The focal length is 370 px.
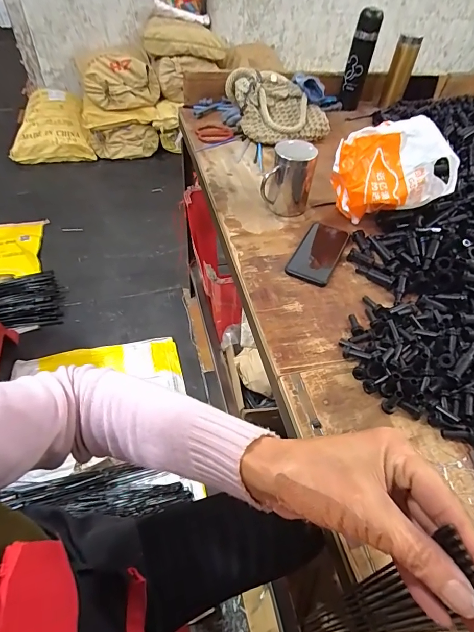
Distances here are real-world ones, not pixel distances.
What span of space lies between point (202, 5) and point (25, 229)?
5.243 feet

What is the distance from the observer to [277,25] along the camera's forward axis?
206.5 centimetres

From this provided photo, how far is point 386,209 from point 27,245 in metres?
1.538

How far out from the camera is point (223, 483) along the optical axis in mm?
263

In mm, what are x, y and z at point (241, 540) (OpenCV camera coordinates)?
(5, 269, 440)

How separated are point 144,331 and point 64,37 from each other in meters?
1.997

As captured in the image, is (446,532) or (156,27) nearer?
(446,532)

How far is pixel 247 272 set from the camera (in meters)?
0.615

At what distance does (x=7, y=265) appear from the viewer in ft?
5.113

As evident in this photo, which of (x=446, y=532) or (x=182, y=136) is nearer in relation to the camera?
(x=446, y=532)

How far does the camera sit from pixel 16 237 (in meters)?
1.627

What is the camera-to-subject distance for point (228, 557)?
17.14 inches

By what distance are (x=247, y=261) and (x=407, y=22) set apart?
2446 mm

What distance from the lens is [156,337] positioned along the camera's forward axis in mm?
1370

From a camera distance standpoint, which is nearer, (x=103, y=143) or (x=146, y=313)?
(x=146, y=313)

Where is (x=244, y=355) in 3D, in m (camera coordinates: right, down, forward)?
(0.023, 0.117, 1.084)

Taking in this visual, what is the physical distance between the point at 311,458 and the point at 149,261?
4.954 feet

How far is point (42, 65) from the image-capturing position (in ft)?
6.955

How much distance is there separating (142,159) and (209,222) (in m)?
1.297

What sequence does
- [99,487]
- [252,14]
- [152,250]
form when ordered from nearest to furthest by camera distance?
[99,487]
[152,250]
[252,14]

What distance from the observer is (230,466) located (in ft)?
0.795

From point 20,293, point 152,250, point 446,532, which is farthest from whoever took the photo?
point 152,250

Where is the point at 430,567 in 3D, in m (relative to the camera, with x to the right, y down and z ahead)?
(0.099, 0.128, 0.187)
